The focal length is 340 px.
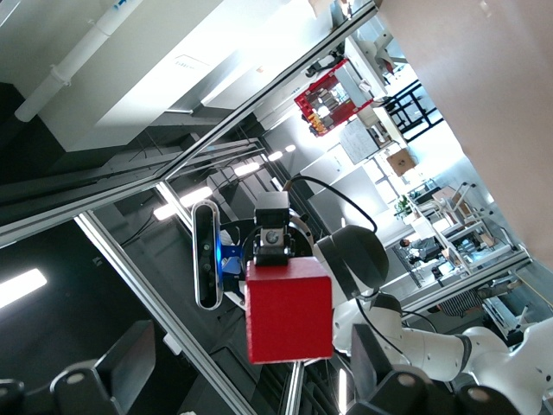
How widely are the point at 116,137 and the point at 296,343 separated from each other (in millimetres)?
3686

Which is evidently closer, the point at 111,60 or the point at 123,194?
the point at 123,194

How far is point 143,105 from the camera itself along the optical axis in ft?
10.215

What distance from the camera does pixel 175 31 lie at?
2.536m

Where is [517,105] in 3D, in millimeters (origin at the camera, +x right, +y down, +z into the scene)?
(522, -227, 725)

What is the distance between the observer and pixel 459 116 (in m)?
1.122

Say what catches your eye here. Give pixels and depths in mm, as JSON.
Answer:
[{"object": "block", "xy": [290, 311], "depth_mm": 173}]

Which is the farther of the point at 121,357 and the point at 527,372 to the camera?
the point at 527,372

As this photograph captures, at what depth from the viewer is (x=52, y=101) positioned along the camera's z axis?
9.307ft

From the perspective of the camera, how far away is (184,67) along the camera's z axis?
9.727 feet

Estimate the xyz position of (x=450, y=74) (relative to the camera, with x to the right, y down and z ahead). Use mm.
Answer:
(505, -394, 974)

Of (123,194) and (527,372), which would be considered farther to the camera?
(123,194)

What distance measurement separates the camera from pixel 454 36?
0.799 meters

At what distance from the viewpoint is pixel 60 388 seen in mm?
100

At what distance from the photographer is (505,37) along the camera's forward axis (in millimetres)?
611

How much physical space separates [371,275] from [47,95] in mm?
3154

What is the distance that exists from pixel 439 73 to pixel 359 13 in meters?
0.426

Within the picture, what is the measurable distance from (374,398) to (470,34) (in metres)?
0.863
